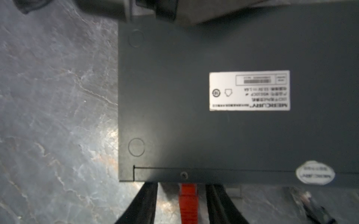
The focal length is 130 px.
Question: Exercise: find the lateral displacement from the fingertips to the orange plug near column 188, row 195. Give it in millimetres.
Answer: 6 to the right

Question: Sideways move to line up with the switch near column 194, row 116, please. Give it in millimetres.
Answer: 9 to the right

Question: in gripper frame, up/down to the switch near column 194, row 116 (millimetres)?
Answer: 47 up

